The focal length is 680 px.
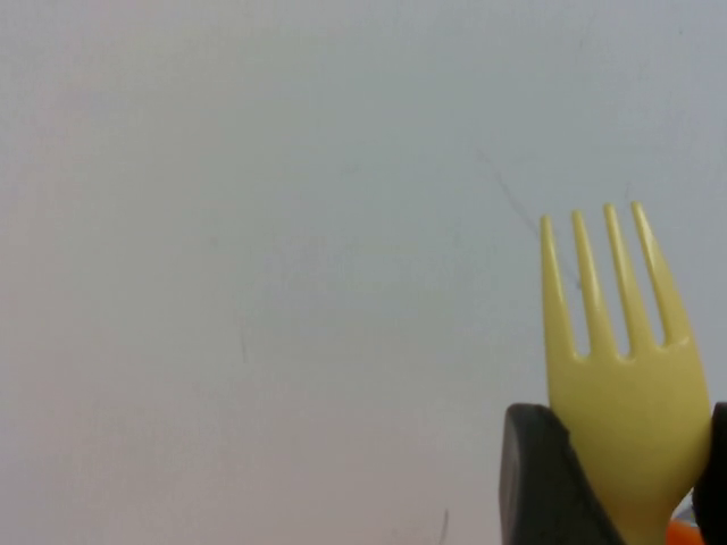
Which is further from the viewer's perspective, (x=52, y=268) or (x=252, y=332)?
(x=252, y=332)

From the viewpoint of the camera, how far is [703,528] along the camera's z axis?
11.1cm

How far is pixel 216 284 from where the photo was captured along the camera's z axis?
10.77 inches

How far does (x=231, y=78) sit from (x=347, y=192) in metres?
0.064

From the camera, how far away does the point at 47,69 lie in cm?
23.0

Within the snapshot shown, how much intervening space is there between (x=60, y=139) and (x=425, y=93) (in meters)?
0.148

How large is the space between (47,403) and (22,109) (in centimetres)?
10.1

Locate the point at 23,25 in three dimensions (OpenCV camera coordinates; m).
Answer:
(-0.109, -0.083, 0.224)

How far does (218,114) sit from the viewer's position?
0.266 m

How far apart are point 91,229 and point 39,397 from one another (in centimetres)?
6.2

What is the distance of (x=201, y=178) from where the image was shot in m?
0.266

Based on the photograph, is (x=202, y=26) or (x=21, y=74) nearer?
(x=21, y=74)

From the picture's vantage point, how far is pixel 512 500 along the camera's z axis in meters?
0.081

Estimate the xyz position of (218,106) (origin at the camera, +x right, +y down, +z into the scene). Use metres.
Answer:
(-0.054, -0.068, 0.265)

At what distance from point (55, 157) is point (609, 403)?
0.644 feet

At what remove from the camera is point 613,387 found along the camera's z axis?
4.95 inches

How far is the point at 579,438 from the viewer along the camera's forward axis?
12.4cm

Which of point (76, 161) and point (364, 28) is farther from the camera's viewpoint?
point (364, 28)

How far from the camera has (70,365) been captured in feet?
0.811

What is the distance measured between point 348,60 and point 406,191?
0.059 meters

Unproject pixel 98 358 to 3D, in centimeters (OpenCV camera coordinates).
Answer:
(-9.6, 2.8, 25.2)
